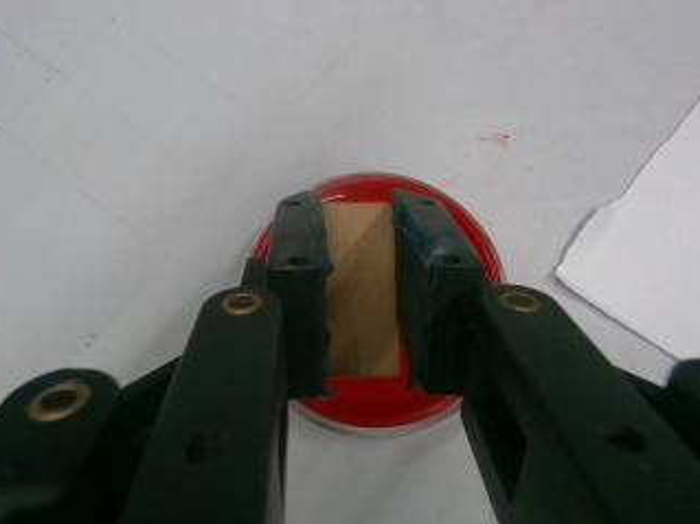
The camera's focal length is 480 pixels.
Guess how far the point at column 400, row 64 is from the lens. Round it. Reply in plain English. It's 18 centimetres away.
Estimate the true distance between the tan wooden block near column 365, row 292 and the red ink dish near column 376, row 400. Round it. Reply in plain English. It's about 5 centimetres.
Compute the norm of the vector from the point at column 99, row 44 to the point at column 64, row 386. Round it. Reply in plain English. roughly 16 centimetres
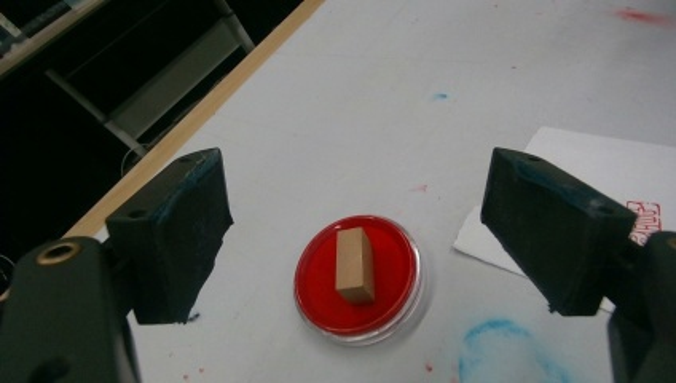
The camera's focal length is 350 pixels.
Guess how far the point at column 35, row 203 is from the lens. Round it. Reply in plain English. It's 140 centimetres away.
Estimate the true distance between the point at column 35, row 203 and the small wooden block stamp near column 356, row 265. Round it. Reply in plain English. It's about 174 centimetres.
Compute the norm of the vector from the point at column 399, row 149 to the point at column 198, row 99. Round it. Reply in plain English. roughly 163 centimetres
